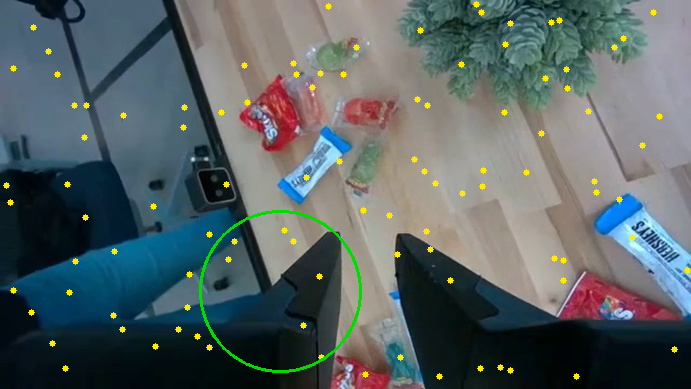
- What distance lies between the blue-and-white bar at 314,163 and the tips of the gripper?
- About 0.266m from the blue-and-white bar at 314,163.
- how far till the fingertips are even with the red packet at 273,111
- The red packet at 273,111: 0.295m.
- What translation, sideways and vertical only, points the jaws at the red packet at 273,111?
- Adjust 0.087m to the left and 0.003m up.
